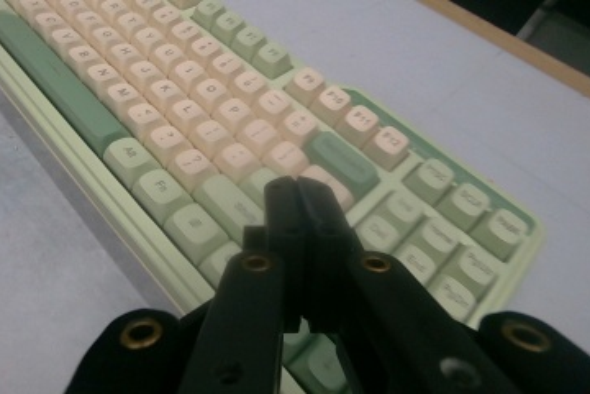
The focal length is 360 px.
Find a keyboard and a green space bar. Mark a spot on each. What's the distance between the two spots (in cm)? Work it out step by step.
Keyboard: at (174, 107), depth ≈ 17.8 cm
Green space bar: at (100, 128), depth ≈ 16.5 cm
Gap in the image plane ≈ 3.4 cm
Depth gap = 17.8 − 16.5 = 1.3 cm
Distance = √(gap in the image plane² + depth gap²) = √(3.4² + 1.3²) = 3.6 cm
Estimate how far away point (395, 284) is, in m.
0.065
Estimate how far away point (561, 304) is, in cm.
18.7
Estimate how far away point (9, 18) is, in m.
0.201
